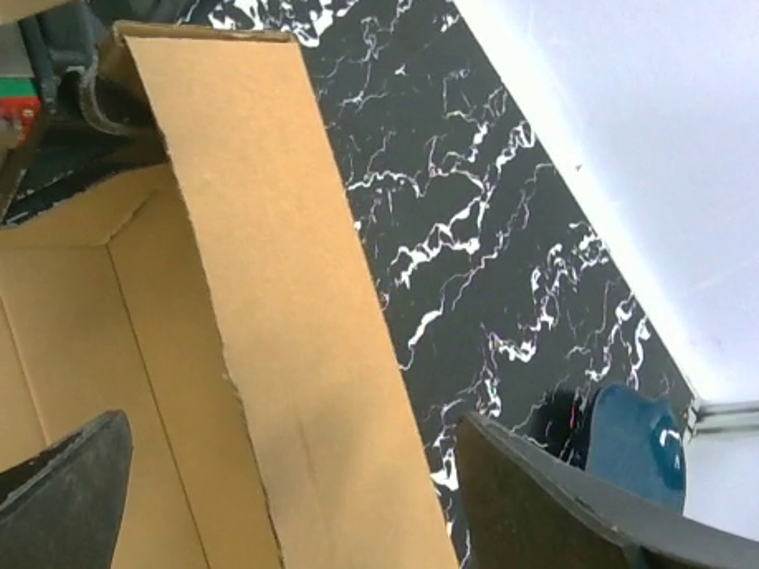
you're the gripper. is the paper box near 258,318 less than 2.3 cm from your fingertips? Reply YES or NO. NO.
